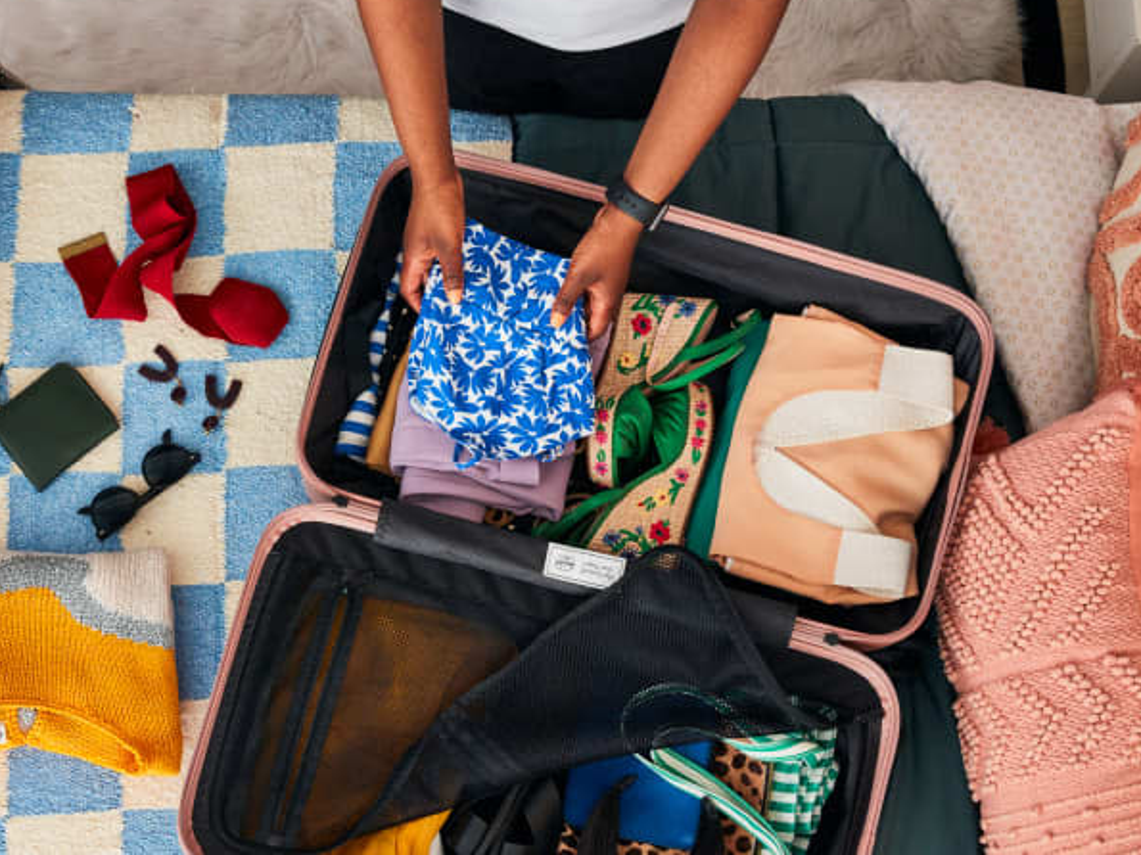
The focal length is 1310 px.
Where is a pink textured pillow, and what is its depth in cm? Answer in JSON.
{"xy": [1069, 647], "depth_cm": 120.5}
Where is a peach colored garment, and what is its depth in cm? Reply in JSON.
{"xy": [837, 461], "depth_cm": 127.2}
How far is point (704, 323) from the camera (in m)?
1.361
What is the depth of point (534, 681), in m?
1.209
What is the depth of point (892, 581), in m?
1.235
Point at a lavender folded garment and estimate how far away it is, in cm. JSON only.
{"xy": [482, 478], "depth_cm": 128.5}
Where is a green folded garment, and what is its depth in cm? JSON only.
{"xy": [723, 443], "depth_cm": 132.6}
